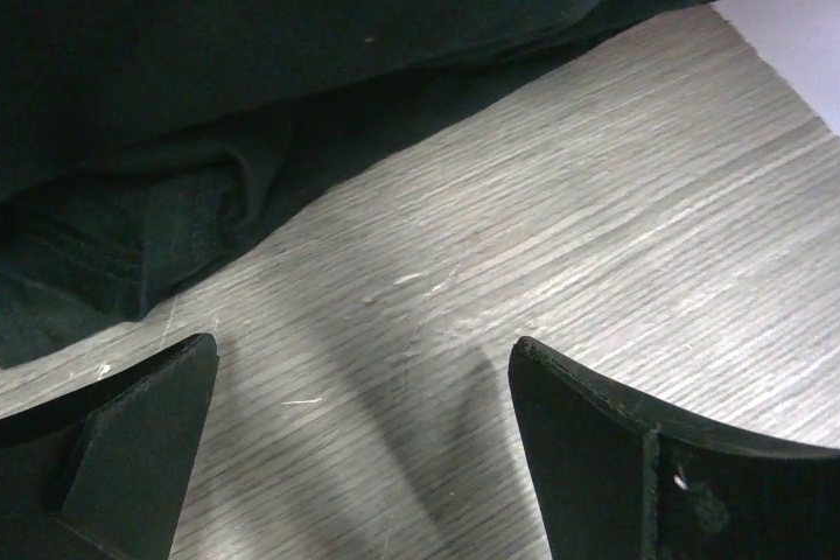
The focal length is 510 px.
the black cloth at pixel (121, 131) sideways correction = 5.2 centimeters left
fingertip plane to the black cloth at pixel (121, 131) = 1.6 centimeters
